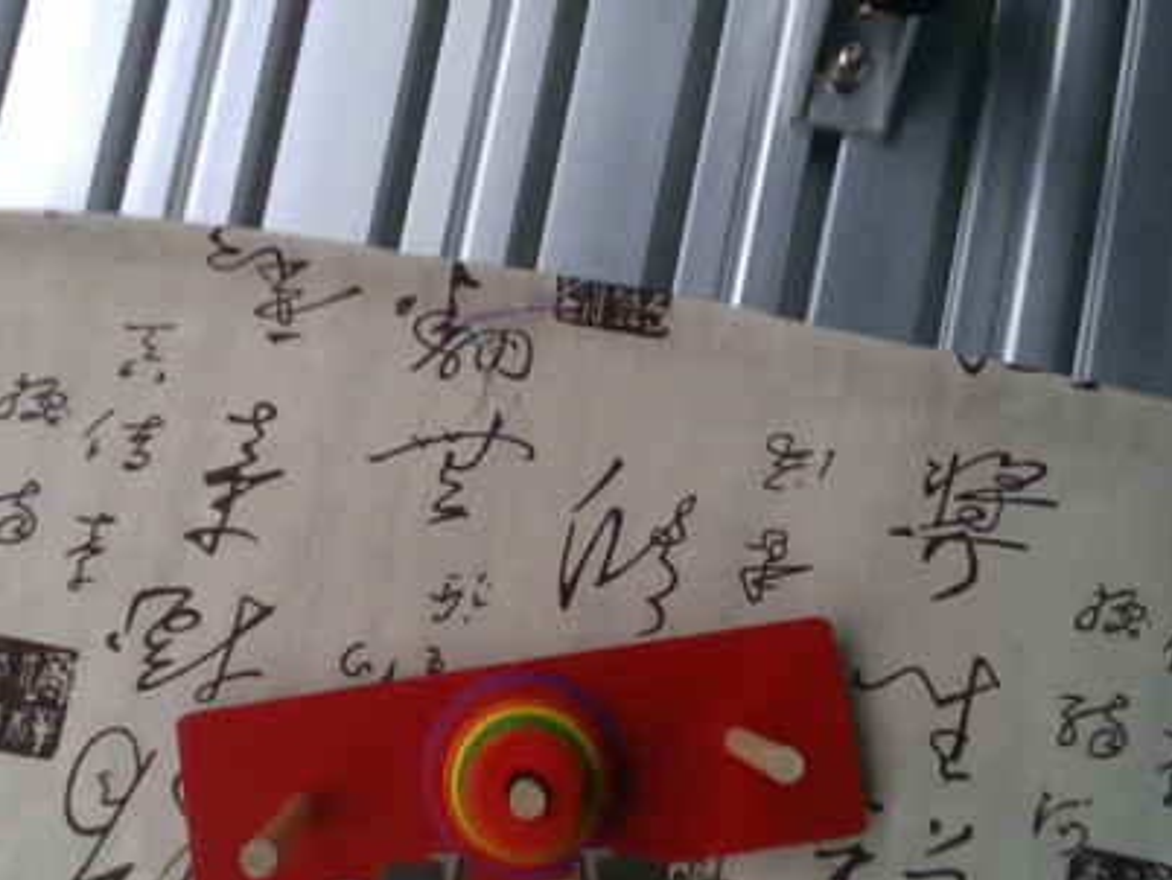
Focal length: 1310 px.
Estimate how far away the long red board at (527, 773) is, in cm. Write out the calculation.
Physical size ≈ 17.6 cm
Edge pixels: (189, 827), (851, 722)
Size in the image = sqrt((851 - 189)^2 + (827 - 722)^2) = 670 px
Depth = focal length * physical size / size in the image = 1310 * 17.6 / 670 = 34.4 cm
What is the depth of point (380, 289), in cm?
35.6
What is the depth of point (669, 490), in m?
0.37
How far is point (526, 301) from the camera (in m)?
0.36
